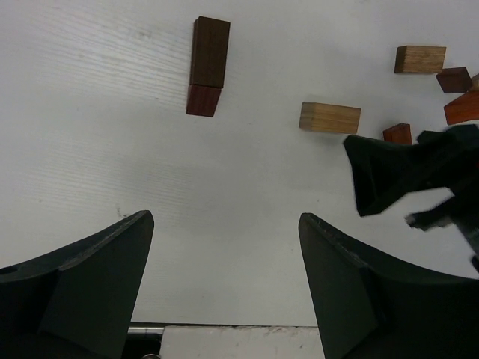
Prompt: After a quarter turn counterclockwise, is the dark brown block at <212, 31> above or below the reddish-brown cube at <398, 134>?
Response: below

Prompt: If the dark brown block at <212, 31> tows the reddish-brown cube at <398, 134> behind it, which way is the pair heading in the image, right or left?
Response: left

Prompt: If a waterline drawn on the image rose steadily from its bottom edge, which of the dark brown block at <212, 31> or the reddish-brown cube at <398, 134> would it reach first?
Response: the reddish-brown cube

